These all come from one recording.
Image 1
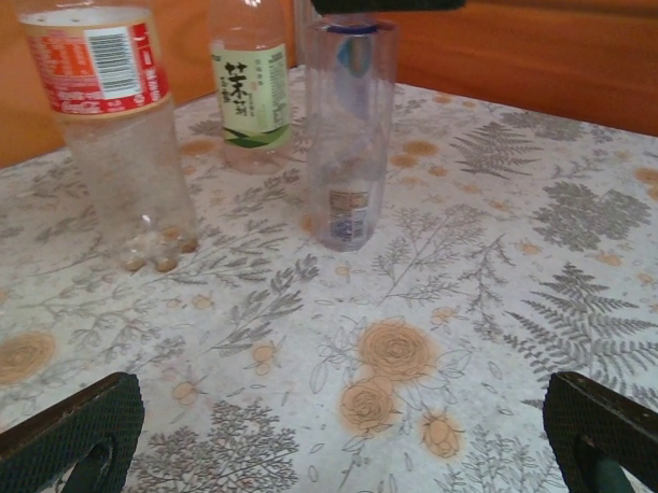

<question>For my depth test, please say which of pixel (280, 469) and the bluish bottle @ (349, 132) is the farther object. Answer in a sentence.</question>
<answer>It's the bluish bottle @ (349, 132).</answer>
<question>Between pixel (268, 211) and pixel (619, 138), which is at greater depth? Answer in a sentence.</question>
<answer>It would be pixel (619, 138).</answer>
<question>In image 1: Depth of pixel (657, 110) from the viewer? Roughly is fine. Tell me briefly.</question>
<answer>Around 523 millimeters.</answer>
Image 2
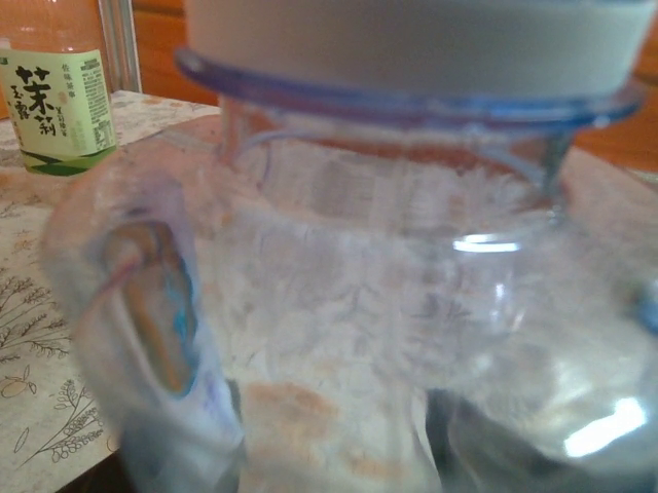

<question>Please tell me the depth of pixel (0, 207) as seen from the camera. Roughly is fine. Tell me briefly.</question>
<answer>Somewhere near 312 millimeters.</answer>
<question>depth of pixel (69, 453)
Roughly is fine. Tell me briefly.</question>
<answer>162 millimeters.</answer>
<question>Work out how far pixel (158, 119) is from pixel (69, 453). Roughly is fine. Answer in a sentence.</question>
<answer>It's about 477 millimeters.</answer>
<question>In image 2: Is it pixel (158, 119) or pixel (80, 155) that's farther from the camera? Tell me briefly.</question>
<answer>Farther: pixel (158, 119)</answer>
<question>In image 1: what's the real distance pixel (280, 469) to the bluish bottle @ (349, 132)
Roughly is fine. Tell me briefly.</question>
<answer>Roughly 195 millimeters.</answer>
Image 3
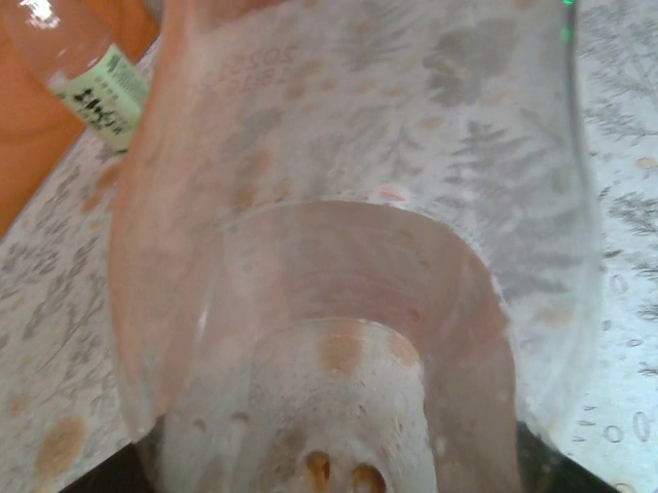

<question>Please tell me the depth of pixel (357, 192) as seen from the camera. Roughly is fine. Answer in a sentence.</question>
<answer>The depth is 301 millimeters.</answer>
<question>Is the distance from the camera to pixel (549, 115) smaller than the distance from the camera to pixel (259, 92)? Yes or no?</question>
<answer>yes</answer>
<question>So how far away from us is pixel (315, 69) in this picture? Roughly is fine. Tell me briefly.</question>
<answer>409 millimeters, roughly.</answer>
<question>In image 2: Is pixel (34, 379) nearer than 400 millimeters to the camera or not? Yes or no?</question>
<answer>yes</answer>
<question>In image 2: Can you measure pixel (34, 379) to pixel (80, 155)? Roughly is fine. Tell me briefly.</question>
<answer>Approximately 180 millimeters.</answer>
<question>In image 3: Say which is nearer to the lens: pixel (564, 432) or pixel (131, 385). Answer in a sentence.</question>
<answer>Pixel (564, 432) is in front.</answer>
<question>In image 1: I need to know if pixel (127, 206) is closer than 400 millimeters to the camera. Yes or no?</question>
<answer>yes</answer>
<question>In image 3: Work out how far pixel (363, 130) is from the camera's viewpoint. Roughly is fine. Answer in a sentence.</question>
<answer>I'd estimate 337 millimeters.</answer>
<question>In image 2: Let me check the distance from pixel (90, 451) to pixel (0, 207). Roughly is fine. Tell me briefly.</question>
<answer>Around 247 millimeters.</answer>
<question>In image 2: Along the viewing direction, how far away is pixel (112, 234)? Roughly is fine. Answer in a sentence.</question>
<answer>It's 218 millimeters away.</answer>
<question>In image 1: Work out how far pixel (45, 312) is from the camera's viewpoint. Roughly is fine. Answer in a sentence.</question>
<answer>It's roughly 273 millimeters from the lens.</answer>
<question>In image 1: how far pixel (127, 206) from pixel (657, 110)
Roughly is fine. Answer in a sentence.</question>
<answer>I'd say 619 millimeters.</answer>
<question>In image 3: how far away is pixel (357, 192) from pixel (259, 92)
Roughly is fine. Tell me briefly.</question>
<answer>About 184 millimeters.</answer>
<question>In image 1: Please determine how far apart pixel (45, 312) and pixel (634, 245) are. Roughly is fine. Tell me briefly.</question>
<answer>roughly 436 millimeters</answer>
